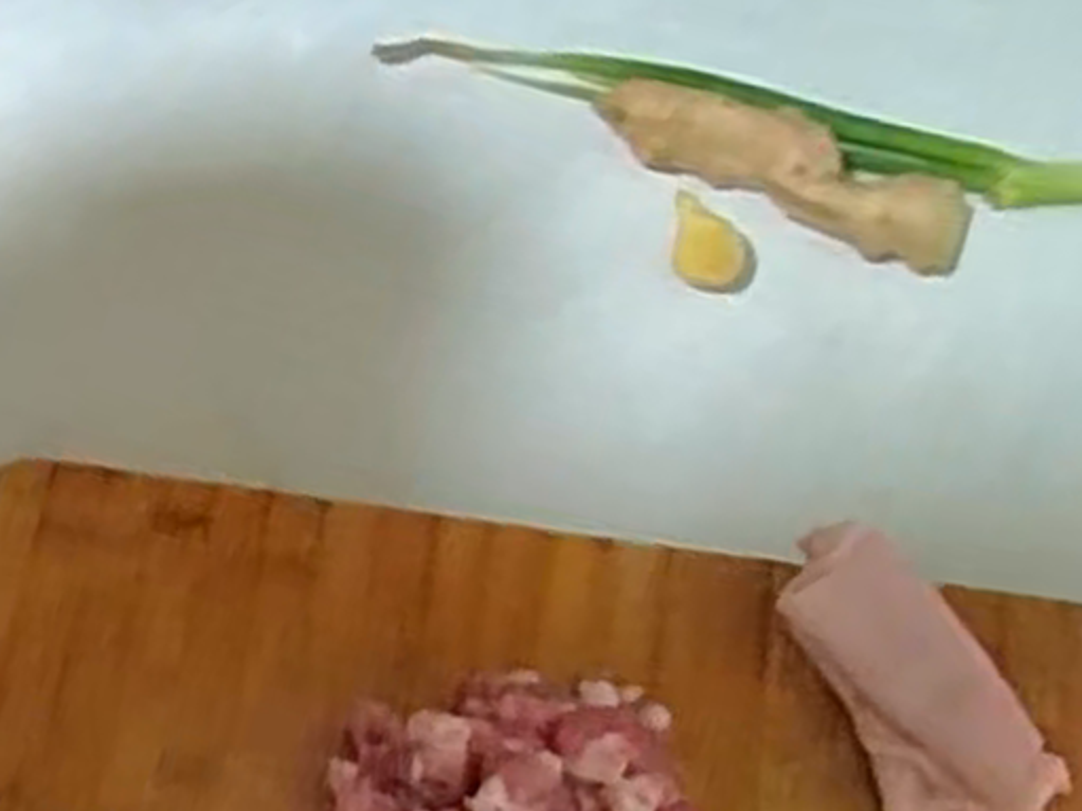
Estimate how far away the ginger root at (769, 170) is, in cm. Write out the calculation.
Endpoints: (603, 93), (966, 245)
Actual size ≈ 14.6 cm
Size in pixels = √((966 - 603)² + (245 - 93)²) = 394 px
Focal length ≈ 1660 px
Depth = focal length × actual size / size in pixels = 1660 × 14.6 / 394 = 61.5 cm
